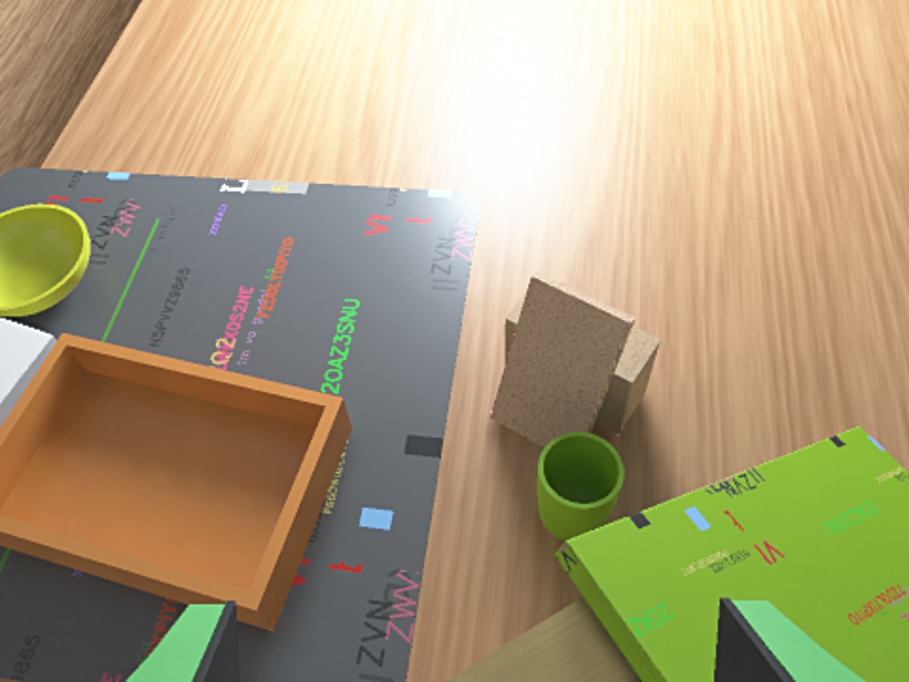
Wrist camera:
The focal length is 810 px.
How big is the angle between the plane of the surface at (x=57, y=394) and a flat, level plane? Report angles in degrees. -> About 89°.
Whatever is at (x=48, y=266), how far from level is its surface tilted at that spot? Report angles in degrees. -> About 0°.
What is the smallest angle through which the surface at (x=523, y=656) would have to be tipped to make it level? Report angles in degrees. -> About 0°.
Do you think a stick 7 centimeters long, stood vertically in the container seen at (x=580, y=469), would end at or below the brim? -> No.
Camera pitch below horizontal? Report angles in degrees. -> About 55°.
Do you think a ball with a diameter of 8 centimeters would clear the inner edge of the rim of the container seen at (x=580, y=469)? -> No.
